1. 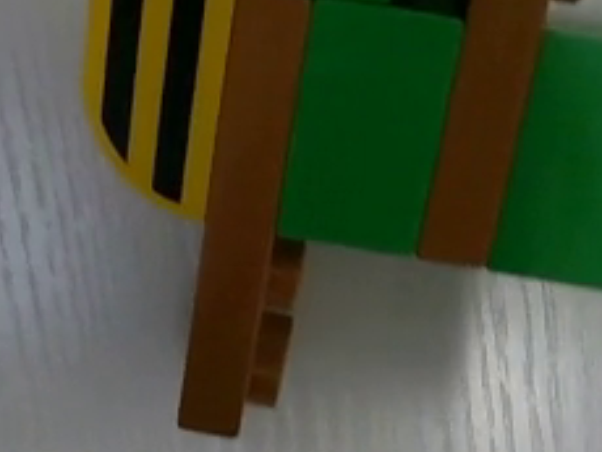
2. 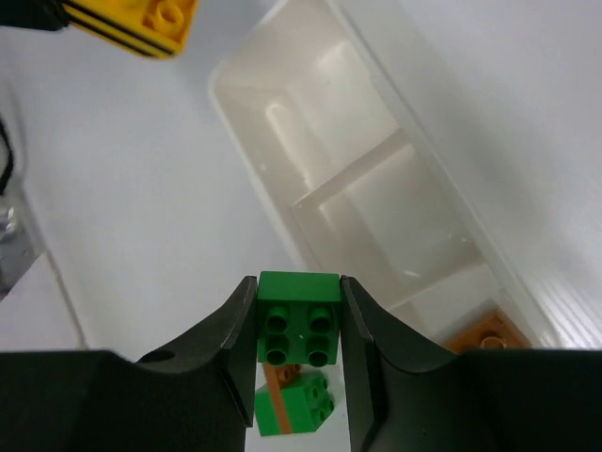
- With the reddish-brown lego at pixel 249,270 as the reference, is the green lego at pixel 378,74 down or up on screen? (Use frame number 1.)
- up
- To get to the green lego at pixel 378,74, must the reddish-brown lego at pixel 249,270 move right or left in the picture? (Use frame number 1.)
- right
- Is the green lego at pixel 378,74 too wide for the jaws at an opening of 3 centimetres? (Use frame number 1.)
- nope
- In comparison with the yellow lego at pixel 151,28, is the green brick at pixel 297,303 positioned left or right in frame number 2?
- right
